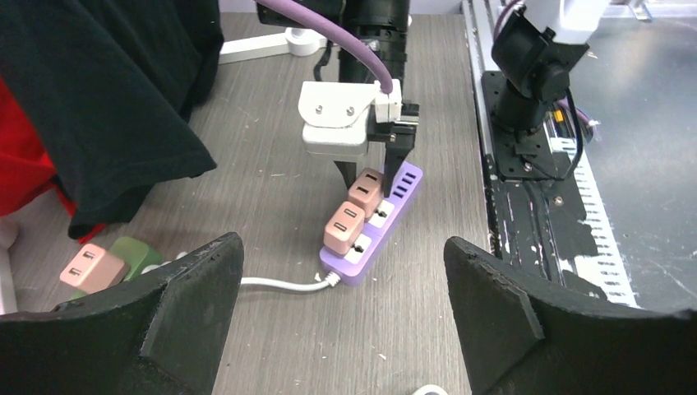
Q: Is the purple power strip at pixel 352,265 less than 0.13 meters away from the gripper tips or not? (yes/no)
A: no
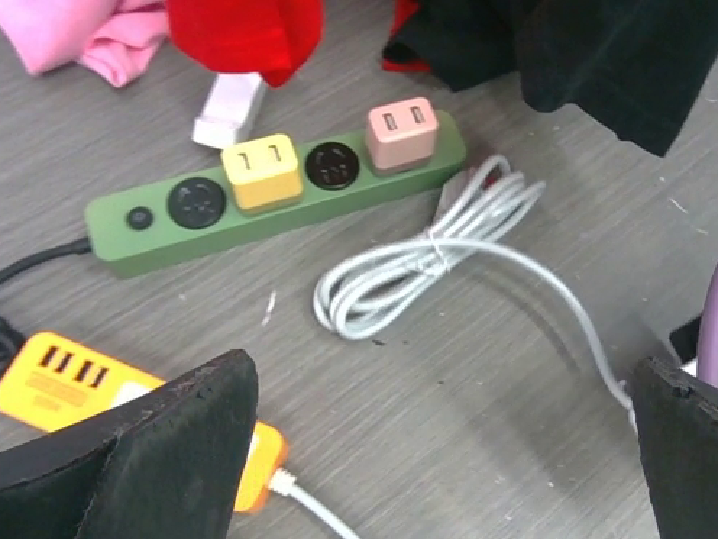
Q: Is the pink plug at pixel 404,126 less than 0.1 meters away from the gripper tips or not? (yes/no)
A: no
